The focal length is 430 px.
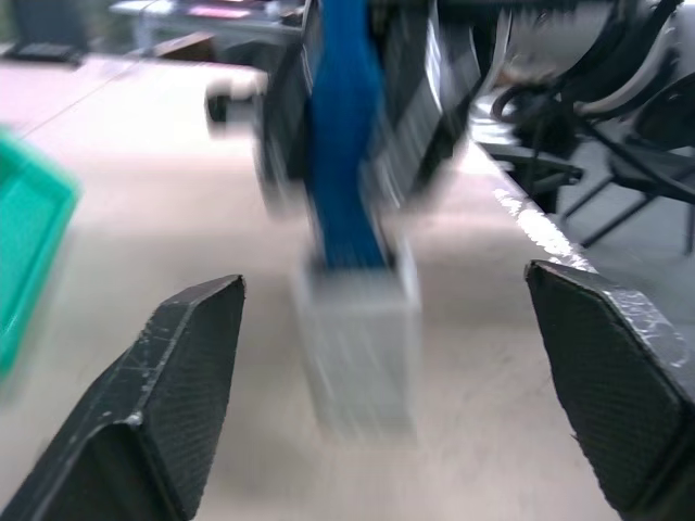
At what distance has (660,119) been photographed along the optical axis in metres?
0.23

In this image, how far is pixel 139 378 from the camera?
0.197ft

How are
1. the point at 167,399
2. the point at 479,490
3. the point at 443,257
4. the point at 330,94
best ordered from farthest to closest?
the point at 443,257 → the point at 479,490 → the point at 330,94 → the point at 167,399

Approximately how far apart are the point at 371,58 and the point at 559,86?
7.24 inches

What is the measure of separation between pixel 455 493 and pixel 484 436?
2.4 centimetres

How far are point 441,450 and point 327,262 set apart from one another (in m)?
0.07

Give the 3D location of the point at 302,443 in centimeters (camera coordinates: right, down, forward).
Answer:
(-1.4, 5.7, 13.3)

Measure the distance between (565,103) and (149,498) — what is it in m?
0.26

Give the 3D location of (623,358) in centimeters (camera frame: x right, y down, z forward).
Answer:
(4.3, 1.5, 6.6)

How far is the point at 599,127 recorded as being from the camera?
276mm

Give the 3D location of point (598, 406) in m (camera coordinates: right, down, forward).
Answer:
(0.042, 0.025, 0.072)

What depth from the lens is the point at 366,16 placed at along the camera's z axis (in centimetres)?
9.4

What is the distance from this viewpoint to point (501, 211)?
286 millimetres

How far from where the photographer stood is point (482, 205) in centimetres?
29.0

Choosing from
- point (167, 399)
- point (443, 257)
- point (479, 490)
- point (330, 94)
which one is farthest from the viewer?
point (443, 257)

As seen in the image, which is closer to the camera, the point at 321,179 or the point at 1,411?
the point at 321,179

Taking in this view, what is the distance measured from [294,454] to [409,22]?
12.3 cm

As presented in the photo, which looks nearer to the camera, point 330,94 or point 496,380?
point 330,94

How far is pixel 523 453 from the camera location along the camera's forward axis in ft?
0.45

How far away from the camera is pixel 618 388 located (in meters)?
0.07

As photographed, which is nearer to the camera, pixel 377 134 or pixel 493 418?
pixel 377 134

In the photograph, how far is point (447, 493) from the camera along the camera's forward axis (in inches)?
4.89

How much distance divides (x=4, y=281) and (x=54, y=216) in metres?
0.05
